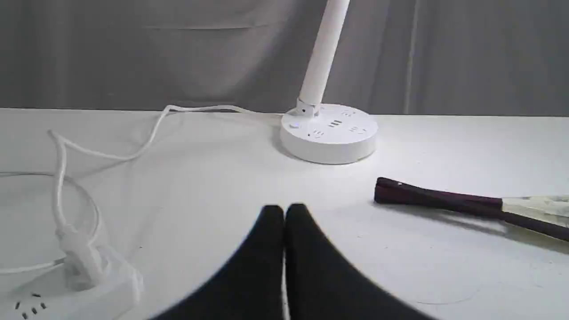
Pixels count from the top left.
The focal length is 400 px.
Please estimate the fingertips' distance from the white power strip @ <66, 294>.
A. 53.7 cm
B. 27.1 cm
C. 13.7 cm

B.

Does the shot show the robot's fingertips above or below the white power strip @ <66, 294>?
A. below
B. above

B.

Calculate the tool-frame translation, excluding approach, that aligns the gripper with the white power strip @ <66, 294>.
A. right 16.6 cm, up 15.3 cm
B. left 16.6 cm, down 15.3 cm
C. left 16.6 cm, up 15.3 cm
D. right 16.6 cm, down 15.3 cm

B.

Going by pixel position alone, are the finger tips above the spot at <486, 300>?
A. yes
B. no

A.

